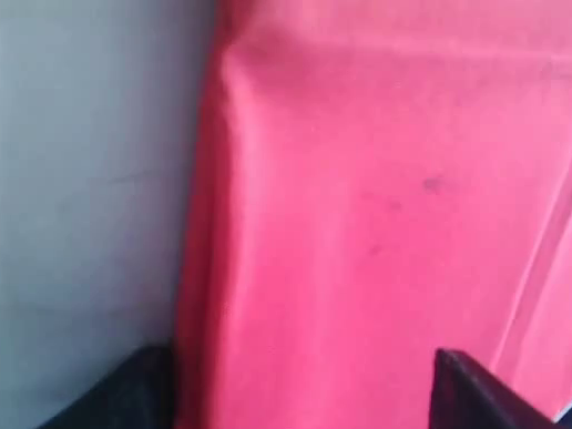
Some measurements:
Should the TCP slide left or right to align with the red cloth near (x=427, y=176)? right
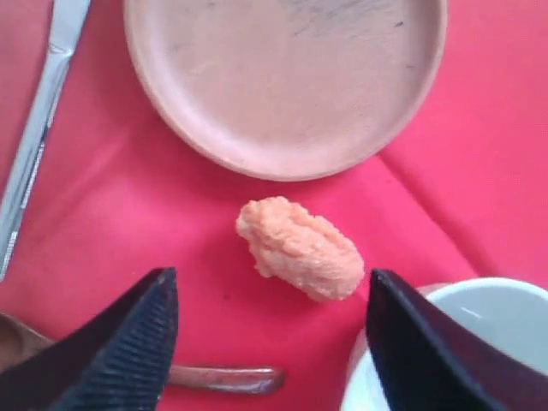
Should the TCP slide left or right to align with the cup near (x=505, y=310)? right
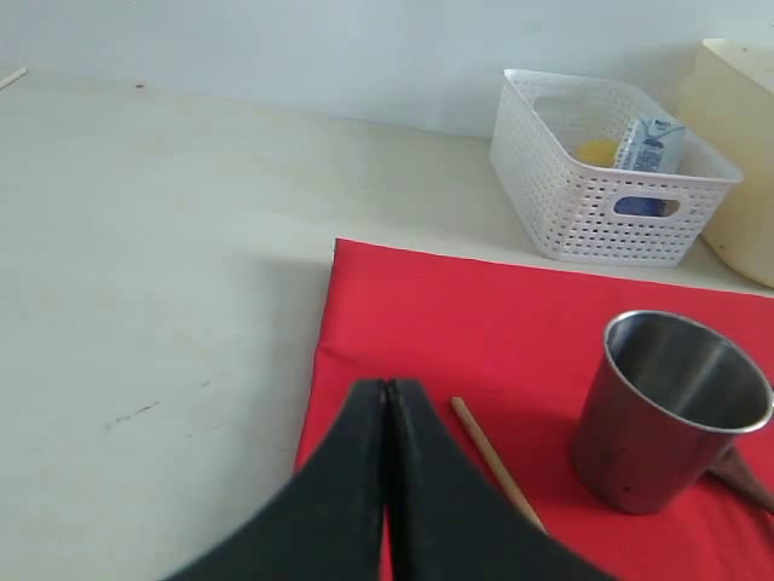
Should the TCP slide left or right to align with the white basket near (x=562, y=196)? right
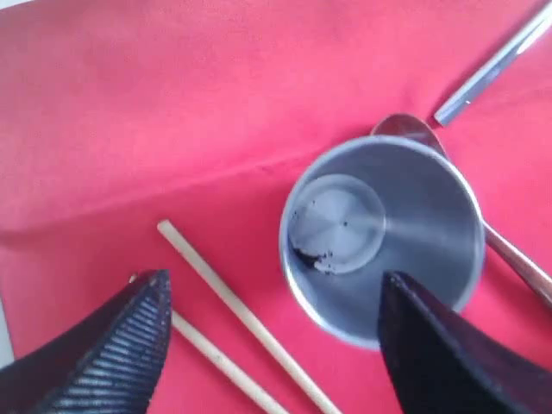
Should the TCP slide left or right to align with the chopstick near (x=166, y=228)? left
